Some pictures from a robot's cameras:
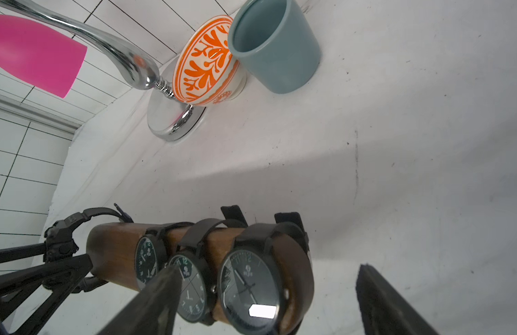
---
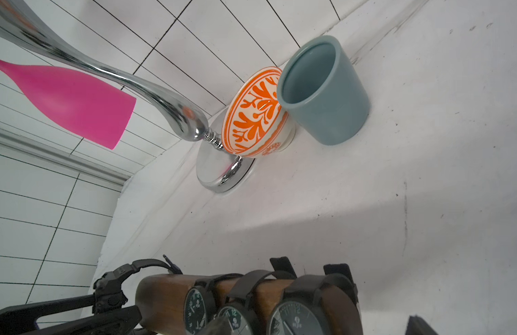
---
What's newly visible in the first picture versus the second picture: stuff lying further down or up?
down
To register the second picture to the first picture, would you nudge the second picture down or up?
up
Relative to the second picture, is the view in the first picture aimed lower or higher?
lower
